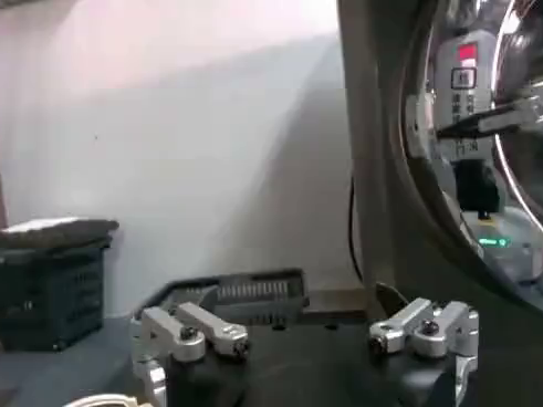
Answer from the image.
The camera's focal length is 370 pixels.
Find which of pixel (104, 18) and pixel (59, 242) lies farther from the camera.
Pixel (104, 18), I'd say.
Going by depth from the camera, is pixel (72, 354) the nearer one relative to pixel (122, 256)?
Yes.
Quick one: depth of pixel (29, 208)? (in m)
Depth: 1.65 m.
